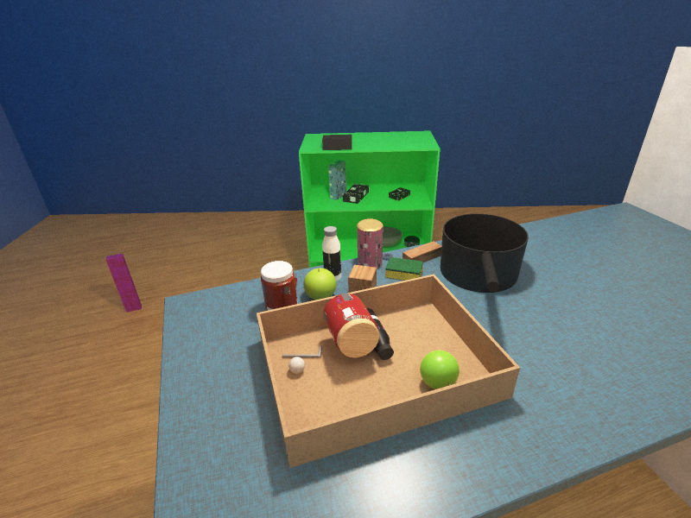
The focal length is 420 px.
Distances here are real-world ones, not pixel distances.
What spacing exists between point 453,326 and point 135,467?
1.400 meters

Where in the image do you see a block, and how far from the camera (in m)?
[423, 252], 1.113 m

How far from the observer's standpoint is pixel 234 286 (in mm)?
1060

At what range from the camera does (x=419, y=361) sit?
81.8 cm

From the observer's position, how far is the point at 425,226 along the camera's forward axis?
2.299m

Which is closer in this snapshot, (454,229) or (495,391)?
(495,391)

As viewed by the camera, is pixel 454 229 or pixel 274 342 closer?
pixel 274 342

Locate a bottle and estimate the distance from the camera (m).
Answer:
(332, 252), 1.020 m

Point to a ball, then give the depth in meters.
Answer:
[296,365], 0.783 meters

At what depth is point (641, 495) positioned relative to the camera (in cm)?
144.1

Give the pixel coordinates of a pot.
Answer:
(484, 238)

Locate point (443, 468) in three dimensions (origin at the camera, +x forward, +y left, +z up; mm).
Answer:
(634, -148, -317)

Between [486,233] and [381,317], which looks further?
[486,233]

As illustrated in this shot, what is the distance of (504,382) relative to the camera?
70.8 cm

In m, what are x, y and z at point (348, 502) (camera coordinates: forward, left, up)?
(0.596, -0.004, -0.346)

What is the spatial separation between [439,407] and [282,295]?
0.404 metres

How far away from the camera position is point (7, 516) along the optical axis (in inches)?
56.93

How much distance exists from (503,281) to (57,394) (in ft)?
6.539

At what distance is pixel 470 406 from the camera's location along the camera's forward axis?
0.712 meters

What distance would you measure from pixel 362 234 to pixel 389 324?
0.251m

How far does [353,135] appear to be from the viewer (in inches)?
83.18
